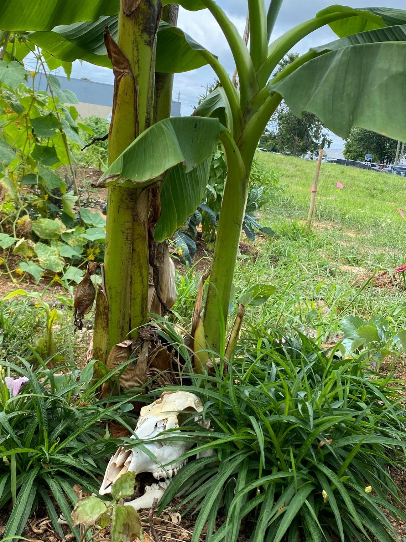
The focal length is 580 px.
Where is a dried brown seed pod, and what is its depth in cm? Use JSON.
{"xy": [84, 296], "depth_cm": 208.7}
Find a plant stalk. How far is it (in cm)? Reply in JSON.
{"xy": [226, 244], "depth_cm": 211.9}
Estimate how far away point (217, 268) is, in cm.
215.0
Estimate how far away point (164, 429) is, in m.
1.818
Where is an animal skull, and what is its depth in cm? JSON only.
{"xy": [160, 448], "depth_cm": 178.9}
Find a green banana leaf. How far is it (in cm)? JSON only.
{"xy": [95, 49], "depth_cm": 227.3}
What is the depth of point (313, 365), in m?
2.256
